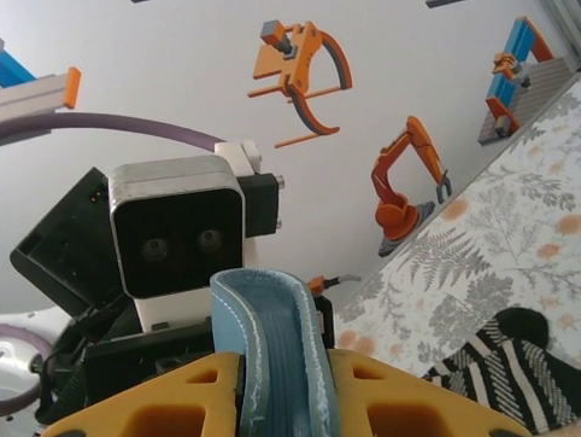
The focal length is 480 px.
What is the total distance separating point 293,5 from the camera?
2.125ft

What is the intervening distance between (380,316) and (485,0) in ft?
1.623

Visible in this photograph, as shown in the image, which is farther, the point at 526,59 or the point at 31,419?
the point at 526,59

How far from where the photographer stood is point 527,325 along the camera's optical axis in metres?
0.463

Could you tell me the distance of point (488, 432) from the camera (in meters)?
0.064

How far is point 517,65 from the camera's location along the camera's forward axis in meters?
0.753

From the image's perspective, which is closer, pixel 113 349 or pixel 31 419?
pixel 113 349

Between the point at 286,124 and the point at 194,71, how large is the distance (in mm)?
151

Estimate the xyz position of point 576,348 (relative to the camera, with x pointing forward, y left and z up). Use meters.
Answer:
(0.429, -0.256, -0.116)

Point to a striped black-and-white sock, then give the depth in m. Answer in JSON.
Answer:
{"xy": [511, 379], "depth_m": 0.436}

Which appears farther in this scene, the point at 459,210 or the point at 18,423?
the point at 459,210

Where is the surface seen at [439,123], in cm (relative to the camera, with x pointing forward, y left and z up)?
(75.3, -23.7, 15.1)

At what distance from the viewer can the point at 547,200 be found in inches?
22.49

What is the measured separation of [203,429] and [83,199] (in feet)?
0.593

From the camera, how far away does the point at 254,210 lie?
16.7 centimetres

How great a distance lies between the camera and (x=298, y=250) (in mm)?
765

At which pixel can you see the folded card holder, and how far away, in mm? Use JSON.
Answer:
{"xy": [264, 301], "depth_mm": 106}

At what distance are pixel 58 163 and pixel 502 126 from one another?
688 mm

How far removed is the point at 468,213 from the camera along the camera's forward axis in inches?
25.96
